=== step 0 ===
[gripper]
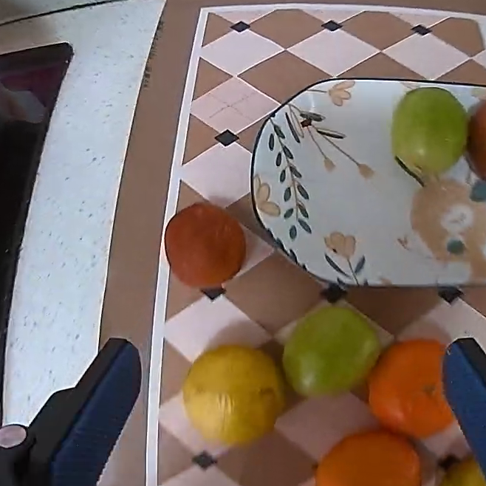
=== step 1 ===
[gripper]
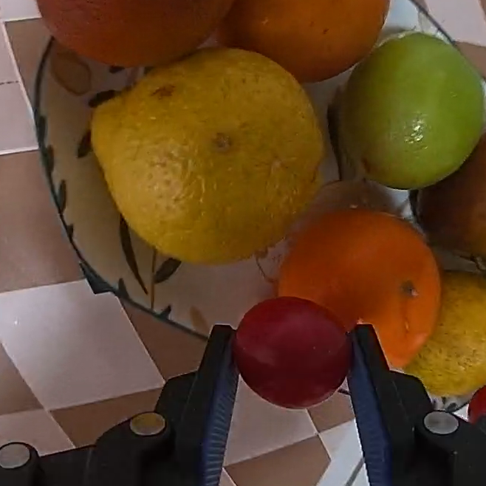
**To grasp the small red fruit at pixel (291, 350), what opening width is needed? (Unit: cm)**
3.0 cm

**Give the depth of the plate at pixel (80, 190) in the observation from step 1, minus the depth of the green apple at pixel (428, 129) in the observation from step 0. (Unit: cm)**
-15.7 cm

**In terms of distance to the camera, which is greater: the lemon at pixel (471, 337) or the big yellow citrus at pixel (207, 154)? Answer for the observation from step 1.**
The lemon

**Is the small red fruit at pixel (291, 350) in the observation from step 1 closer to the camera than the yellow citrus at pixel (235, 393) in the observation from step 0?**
Yes

